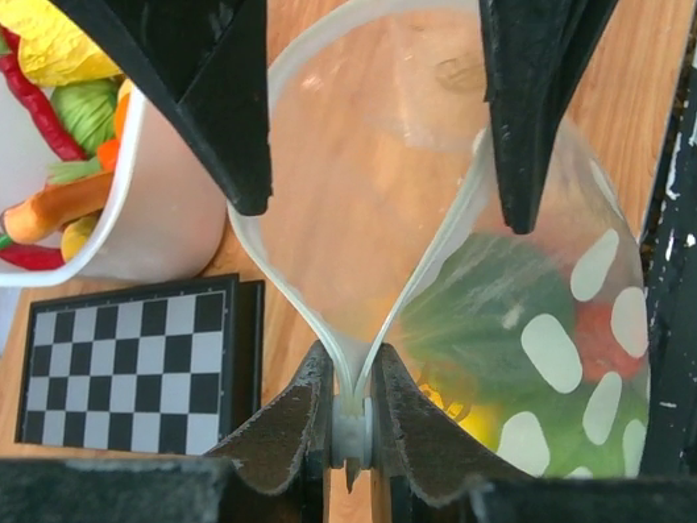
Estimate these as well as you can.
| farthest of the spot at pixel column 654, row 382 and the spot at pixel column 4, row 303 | the spot at pixel column 4, row 303 |
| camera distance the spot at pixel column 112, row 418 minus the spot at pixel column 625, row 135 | 155 millimetres |
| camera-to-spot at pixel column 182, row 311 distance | 525 millimetres |
